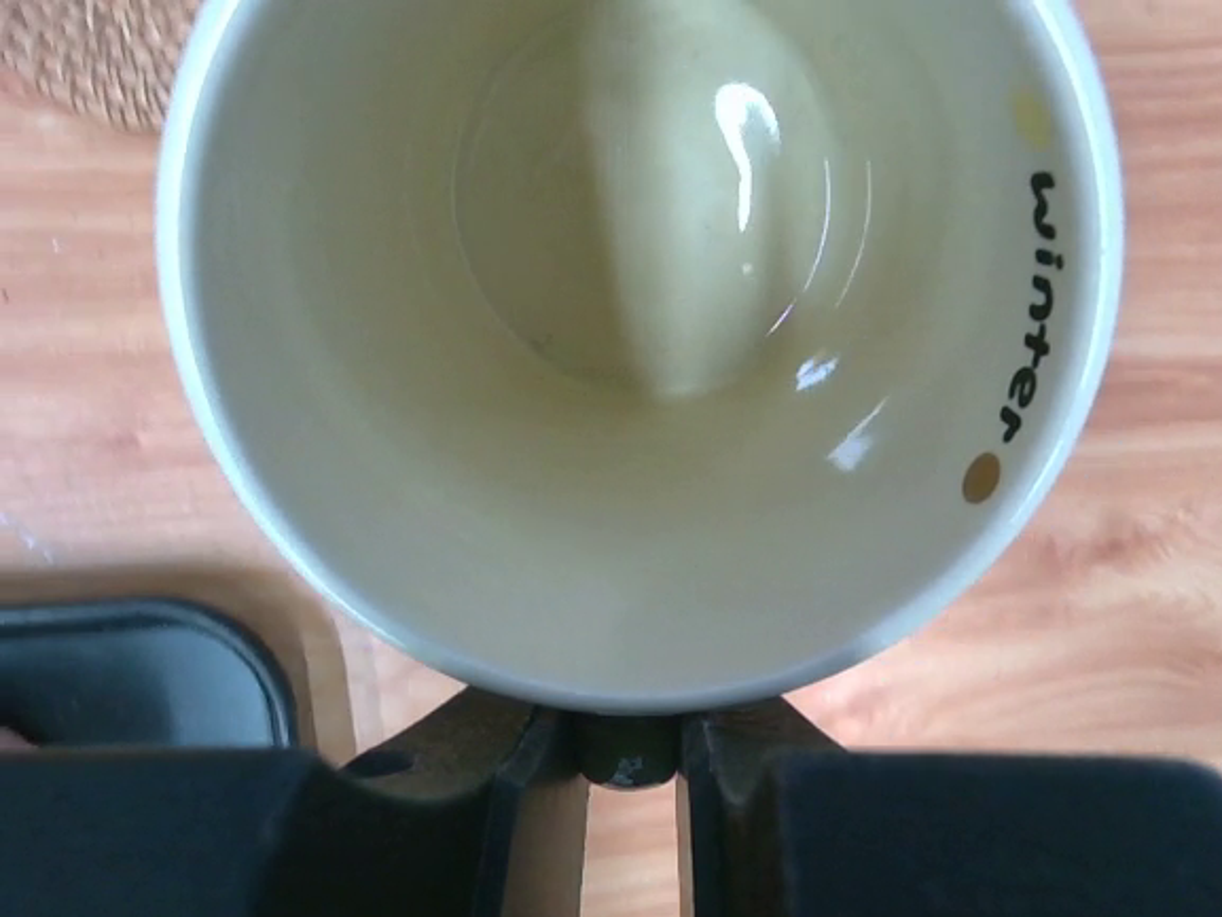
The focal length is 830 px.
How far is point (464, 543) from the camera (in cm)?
10.1
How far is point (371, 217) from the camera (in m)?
0.111
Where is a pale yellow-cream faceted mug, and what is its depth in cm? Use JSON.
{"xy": [642, 348], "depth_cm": 16.0}
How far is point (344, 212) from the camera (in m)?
0.102
